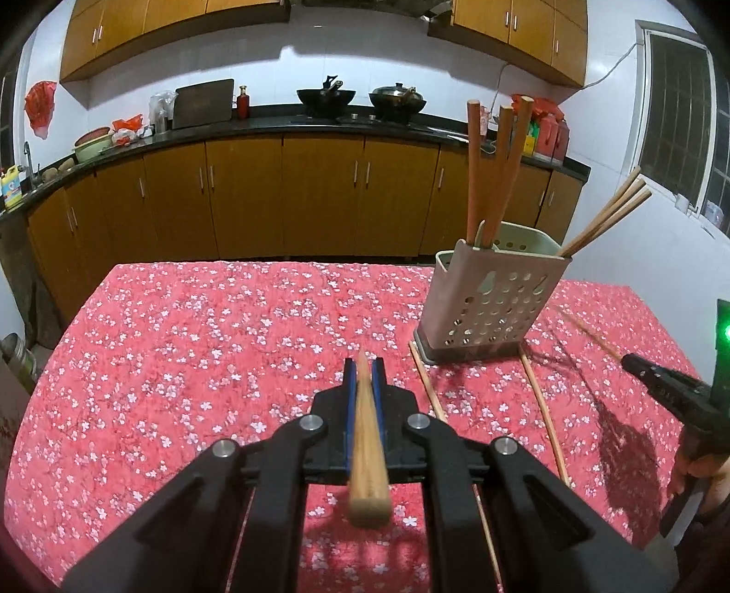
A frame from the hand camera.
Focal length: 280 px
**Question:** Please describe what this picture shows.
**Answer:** The picture shows a black gripper holding a wooden stick above a table with a pink floral covering, on which a perforated holder contains more sticks, while another hand-held device appears at the right and a kitchen counter with wooden cabinets stands behind.

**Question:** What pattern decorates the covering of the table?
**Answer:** Small white flowers

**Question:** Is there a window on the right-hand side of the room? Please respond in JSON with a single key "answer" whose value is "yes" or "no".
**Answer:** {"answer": "yes"}

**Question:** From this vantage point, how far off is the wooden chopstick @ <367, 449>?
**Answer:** Somewhere near 0.071 m.

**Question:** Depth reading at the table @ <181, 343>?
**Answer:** 0.266 m, roughly.

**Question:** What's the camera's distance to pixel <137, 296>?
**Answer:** Around 0.309 m.

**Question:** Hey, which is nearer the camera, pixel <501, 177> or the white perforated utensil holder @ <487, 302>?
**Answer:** Going with pixel <501, 177>.

